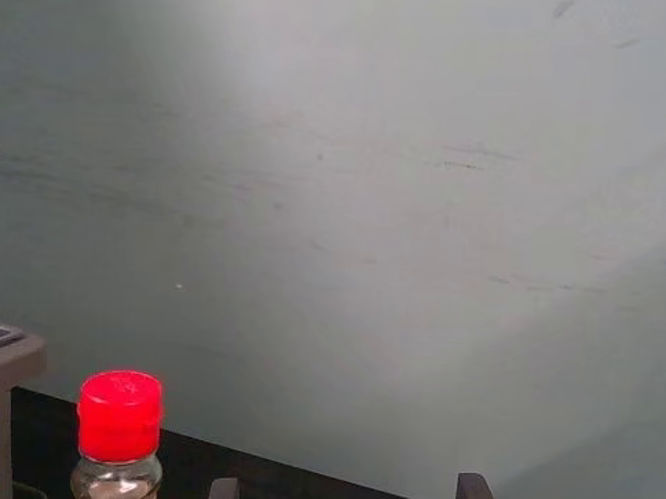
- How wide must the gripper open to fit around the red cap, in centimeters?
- ~2.9 cm
